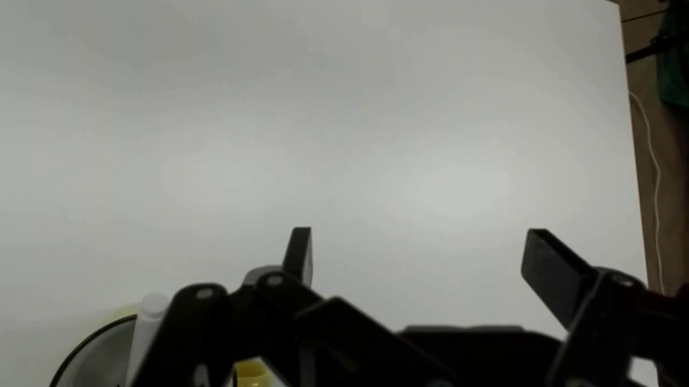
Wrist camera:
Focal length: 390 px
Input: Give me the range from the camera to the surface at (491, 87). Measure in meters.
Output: 0.481 m
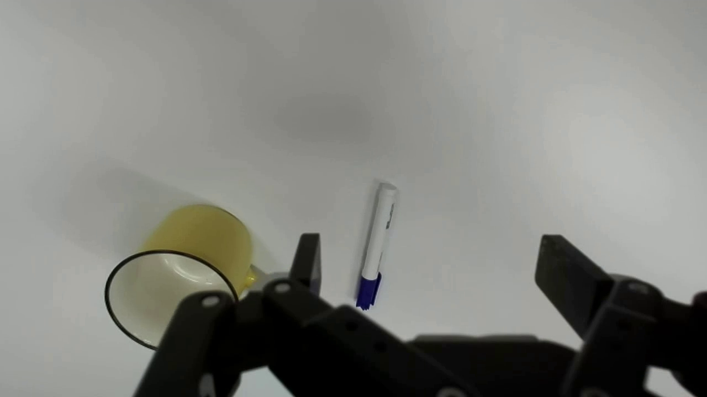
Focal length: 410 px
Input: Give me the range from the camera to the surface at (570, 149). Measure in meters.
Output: 0.352 m
